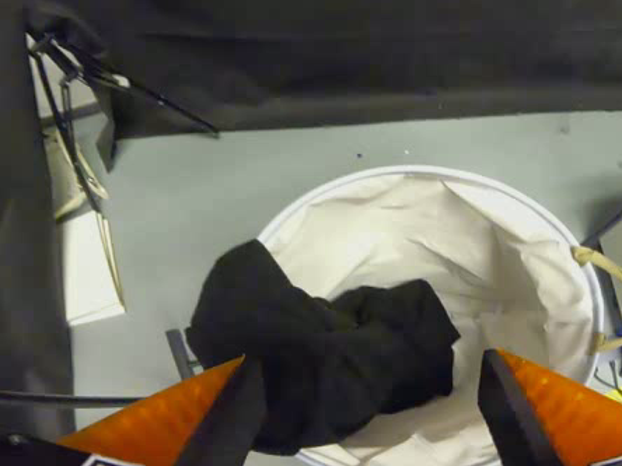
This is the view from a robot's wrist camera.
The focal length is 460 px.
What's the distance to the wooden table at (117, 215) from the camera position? not in view
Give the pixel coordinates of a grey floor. (202, 186)
